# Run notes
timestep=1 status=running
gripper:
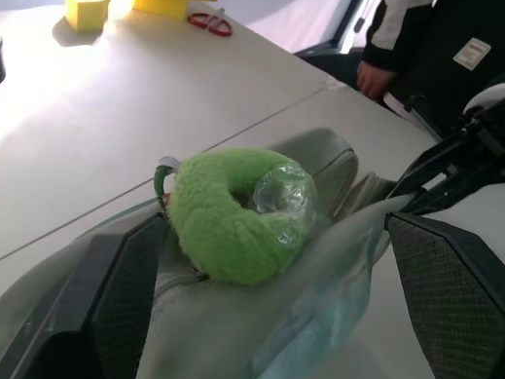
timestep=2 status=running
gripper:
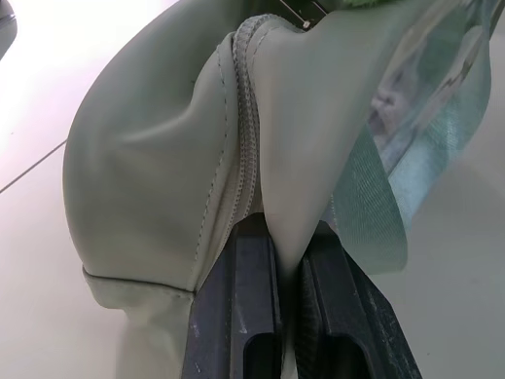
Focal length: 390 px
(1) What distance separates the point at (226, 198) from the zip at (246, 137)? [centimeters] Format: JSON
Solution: {"estimate_cm": 1.8}
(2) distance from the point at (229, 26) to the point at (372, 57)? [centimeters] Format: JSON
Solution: {"estimate_cm": 5.2}
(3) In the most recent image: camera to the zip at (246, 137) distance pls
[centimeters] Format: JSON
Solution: {"estimate_cm": 9.5}
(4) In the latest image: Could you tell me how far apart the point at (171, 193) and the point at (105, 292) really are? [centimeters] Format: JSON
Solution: {"estimate_cm": 5.2}
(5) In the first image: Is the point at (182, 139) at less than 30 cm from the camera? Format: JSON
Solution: {"estimate": false}
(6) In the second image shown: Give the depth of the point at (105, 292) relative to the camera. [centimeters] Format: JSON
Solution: {"estimate_cm": 13.0}
